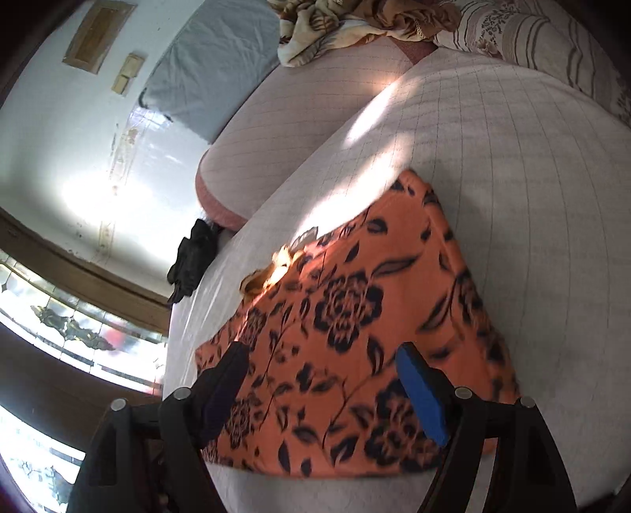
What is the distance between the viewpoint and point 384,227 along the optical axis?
0.226 meters

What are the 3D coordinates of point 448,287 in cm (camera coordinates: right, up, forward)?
(8.8, -0.6, 15.0)

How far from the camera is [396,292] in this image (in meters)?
0.187

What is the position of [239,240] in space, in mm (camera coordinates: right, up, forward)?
(-207, 98, 614)

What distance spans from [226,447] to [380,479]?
21.9cm

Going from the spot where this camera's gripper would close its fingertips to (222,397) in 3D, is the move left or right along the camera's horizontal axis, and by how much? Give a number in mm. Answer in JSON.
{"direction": "left", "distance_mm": 36}

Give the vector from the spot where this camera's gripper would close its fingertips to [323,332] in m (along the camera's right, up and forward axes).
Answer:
(0.004, -0.016, 0.101)

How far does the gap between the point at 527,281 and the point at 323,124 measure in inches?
21.10

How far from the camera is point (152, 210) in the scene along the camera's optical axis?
942 millimetres

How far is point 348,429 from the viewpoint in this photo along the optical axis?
6.17 inches

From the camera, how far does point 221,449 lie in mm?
262

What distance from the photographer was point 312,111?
47.7 centimetres

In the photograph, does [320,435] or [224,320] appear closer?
[320,435]

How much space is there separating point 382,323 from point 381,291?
0.028 metres

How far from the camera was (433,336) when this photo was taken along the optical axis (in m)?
0.147

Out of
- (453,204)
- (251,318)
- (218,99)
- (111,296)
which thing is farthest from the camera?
(111,296)

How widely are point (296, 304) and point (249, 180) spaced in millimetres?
466

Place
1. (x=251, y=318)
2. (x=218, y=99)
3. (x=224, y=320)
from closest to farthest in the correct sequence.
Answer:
(x=251, y=318), (x=224, y=320), (x=218, y=99)

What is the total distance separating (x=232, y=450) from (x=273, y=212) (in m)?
0.452

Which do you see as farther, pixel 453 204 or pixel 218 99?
pixel 218 99

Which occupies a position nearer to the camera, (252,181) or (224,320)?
(224,320)

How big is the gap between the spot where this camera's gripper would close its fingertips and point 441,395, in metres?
0.073

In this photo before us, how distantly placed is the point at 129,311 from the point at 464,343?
1490 millimetres

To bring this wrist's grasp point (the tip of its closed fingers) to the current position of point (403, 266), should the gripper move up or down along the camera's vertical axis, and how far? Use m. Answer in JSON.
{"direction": "up", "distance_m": 0.046}

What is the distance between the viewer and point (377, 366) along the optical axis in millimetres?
170

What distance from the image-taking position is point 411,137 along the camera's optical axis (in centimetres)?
27.6

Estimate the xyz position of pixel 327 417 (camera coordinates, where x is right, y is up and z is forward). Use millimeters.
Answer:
(7, -113, 175)
